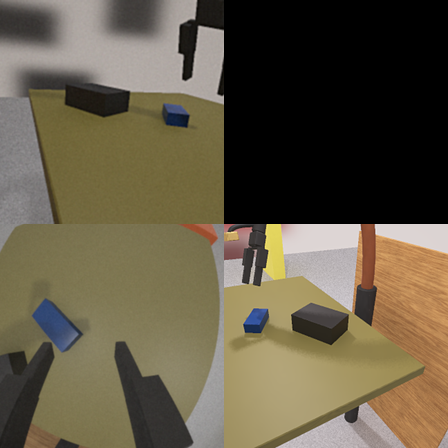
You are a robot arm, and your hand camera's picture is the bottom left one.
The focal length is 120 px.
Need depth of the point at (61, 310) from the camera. roughly 23.5 cm
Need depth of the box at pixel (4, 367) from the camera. roughly 18.3 cm
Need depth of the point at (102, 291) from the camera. roughly 23.2 cm
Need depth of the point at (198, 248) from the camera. roughly 22.0 cm
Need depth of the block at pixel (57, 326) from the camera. roughly 20.4 cm
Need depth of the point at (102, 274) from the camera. roughly 23.2 cm
